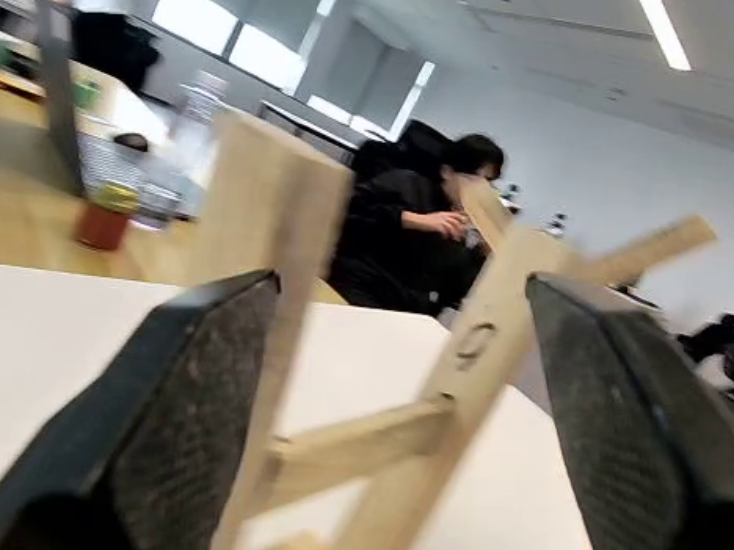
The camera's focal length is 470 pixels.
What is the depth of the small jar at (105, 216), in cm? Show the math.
Real size ~ 7.3 cm
Edge pixels: (92, 246), (122, 183)
Size in the image = sqrt((122 - 92)**2 + (246 - 183)**2) = 70 px
Distance from the camera = focal length * real size / size in the image = 470 * 7.3 / 70 = 49.0 cm
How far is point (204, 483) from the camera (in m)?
0.07
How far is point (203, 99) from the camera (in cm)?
63.2
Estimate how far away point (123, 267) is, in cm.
49.3
